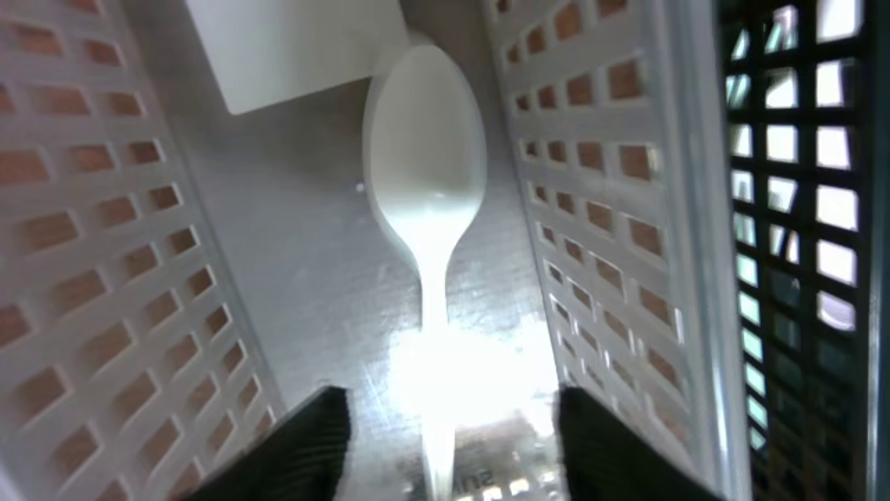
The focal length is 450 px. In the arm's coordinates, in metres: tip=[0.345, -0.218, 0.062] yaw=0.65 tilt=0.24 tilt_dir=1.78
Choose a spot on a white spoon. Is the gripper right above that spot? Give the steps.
White spoon: at (424, 137)
Spot straight below the gripper: (426, 302)
Offset right in the picture ~ -0.001 m
Offset up in the picture ~ 0.057 m
Picture right, in the arm's axes = (cos(yaw), sin(yaw)) = (cos(0.65), sin(0.65)) = (0.796, 0.605)
Picture up, in the arm's axes = (-sin(yaw), cos(yaw)) = (-0.605, 0.796)
Move = offset right * picture right + offset up * picture up = -0.001 * (0.796, 0.605) + 0.057 * (-0.605, 0.796) = (-0.035, 0.045) m
Target = tip + move = (0.345, -0.218) + (-0.035, 0.045) = (0.310, -0.173) m
Length of the move = sqrt((-0.035)**2 + 0.045**2) = 0.057 m
Lined up (within 0.02 m)? 0.057 >= 0.02, so no
